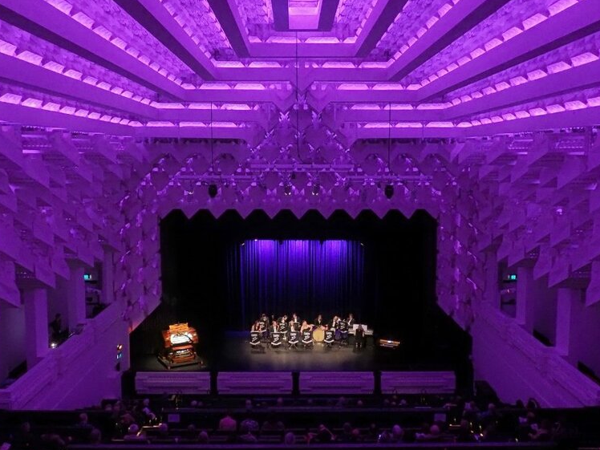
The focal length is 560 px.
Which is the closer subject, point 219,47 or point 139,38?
point 139,38

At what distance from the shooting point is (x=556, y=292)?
1614 cm

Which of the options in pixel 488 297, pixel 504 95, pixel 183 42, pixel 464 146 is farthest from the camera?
pixel 488 297

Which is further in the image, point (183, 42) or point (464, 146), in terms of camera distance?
point (464, 146)

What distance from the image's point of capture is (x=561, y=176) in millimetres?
8278

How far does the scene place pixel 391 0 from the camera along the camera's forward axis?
158 inches

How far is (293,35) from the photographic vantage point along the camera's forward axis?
7192 mm

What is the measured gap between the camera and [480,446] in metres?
7.25

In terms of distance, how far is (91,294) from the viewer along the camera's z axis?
18.7 m

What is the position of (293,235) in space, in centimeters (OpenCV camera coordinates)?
(-22, 38, 2036)

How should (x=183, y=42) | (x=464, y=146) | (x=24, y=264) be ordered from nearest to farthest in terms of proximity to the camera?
1. (x=183, y=42)
2. (x=24, y=264)
3. (x=464, y=146)

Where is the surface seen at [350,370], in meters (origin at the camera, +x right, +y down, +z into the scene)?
(1.55, 4.52, 17.40)

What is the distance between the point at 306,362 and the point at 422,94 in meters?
12.3

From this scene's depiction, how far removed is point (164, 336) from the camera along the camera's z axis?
738 inches

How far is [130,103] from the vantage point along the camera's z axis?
319 inches

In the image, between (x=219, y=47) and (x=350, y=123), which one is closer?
(x=219, y=47)

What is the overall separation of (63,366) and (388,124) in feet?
29.8

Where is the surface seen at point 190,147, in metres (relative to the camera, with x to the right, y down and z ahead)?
(-2.77, -1.95, 14.18)

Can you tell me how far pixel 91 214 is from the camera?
516 inches

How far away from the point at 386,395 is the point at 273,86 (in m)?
9.44

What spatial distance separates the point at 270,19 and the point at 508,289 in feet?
49.5

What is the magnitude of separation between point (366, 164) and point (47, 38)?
38.7ft

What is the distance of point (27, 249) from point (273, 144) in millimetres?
6361
